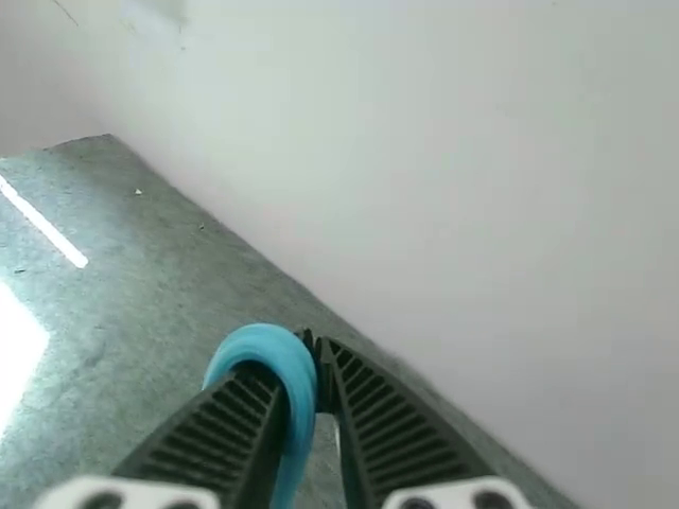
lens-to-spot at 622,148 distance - 33 centimeters.
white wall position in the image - 446,159
